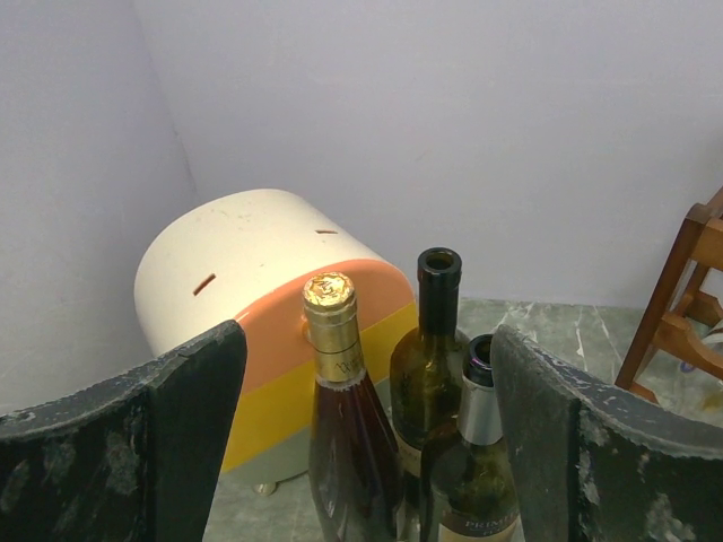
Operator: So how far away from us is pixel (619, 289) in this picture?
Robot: Around 65.9 cm.
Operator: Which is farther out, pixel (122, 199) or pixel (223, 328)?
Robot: Pixel (122, 199).
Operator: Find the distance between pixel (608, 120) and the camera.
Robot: Around 53.3 cm.
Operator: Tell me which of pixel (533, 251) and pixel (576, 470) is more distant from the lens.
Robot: Pixel (533, 251).
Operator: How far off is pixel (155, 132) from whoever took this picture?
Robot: Around 60.3 cm.
